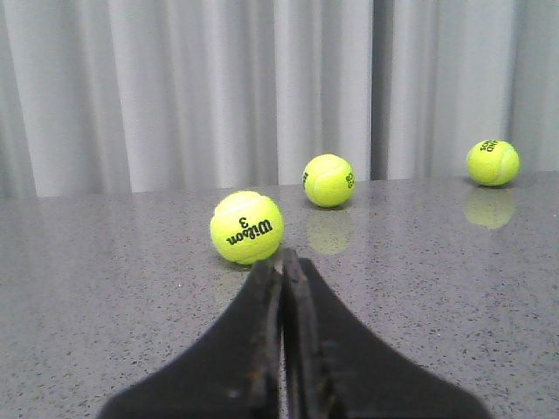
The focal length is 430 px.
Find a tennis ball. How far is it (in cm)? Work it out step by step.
Pixel: (247, 220)
Edges: (235, 261), (258, 193)
Apparent size = √((258 - 235)² + (261 - 193)²) = 72 px
True size ≈ 6.6 cm
Depth = focal length × true size / apparent size = 430 × 6.6 / 72 = 39.4 cm
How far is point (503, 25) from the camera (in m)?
0.632
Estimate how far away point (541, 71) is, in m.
0.673
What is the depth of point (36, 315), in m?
0.335
